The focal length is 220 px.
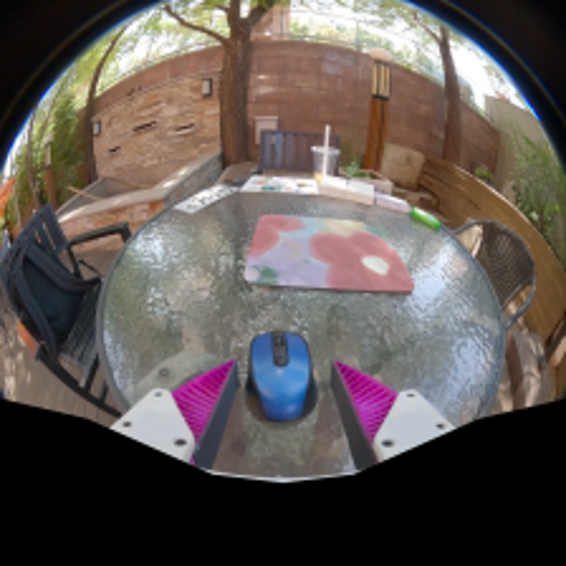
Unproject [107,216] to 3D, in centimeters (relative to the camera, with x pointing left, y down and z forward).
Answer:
(158.6, -59.7, 143.2)

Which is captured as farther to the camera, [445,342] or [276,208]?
[276,208]

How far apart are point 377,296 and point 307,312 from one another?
10.4 centimetres

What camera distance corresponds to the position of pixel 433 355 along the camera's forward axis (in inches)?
8.32

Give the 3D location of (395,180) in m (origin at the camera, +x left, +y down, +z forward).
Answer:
(-1.859, -1.687, 3.046)

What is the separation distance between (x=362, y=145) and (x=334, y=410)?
12.098 feet

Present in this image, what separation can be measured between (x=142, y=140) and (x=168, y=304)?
3.818 meters

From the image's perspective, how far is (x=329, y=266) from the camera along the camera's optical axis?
0.324 metres

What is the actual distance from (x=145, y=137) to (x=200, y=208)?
351.9 cm

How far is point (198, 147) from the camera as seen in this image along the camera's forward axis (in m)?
2.675

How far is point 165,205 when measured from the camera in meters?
1.458

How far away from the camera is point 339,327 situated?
0.807 feet

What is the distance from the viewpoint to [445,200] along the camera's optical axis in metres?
2.419

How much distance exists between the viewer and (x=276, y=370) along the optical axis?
170 mm

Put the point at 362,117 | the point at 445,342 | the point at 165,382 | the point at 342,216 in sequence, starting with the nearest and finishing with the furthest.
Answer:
the point at 165,382 < the point at 445,342 < the point at 342,216 < the point at 362,117

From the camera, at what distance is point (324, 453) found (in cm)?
14.2

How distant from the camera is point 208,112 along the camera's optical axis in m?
2.299

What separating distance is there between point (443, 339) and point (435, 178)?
359.5 centimetres

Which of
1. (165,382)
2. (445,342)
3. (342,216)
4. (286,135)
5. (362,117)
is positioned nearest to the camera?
(165,382)

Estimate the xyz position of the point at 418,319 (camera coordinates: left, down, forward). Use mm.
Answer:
(-180, 50, 253)

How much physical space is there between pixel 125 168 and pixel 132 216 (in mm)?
2411

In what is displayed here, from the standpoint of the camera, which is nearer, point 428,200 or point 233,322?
point 233,322

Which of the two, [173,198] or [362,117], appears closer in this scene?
[173,198]
